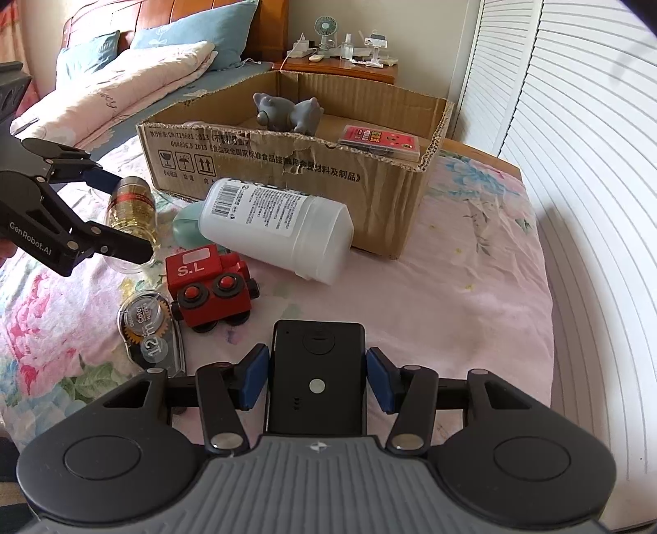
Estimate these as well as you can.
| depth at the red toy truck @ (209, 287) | 17.0cm |
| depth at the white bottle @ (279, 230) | 15.7cm |
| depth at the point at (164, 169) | 24.7cm |
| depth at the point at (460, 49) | 100.1cm |
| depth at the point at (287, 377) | 11.4cm |
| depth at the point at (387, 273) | 21.5cm |
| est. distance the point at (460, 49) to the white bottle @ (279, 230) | 150.9cm |
